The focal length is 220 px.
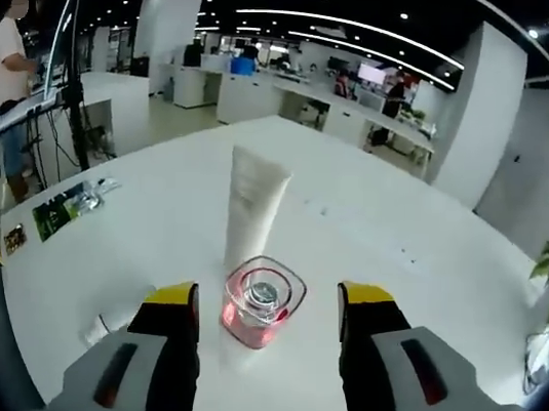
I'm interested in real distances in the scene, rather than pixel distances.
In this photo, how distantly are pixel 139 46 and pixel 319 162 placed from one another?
4879 millimetres

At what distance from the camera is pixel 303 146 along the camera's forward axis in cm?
75.0

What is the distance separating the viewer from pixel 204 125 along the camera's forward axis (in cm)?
269.1

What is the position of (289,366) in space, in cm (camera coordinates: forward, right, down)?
(20.0, 1.9, 18.7)

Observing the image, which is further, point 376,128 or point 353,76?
point 353,76

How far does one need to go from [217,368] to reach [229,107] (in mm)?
3016

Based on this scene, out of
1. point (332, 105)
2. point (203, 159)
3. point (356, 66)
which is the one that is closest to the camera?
point (203, 159)

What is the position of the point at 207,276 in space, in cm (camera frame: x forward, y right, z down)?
(27.7, -9.0, 9.8)

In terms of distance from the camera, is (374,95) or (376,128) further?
(376,128)

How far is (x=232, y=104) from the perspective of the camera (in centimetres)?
266.7

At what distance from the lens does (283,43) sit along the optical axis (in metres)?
4.326

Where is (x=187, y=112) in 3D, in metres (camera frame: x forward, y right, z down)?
(3.069, -1.407, -1.493)

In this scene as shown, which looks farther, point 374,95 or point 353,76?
point 353,76

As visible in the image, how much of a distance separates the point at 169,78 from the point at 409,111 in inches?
200.58

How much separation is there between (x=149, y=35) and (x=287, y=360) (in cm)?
493.5

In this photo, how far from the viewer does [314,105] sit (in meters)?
3.343

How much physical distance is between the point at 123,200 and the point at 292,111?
310.4 cm

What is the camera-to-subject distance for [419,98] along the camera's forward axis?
12.272 ft

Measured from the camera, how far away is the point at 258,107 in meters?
2.514

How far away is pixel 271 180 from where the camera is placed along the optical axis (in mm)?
178

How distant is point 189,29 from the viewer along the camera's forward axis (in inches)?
121.18

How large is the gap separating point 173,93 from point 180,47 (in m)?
0.892

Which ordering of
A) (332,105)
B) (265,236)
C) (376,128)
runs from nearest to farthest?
(265,236)
(332,105)
(376,128)
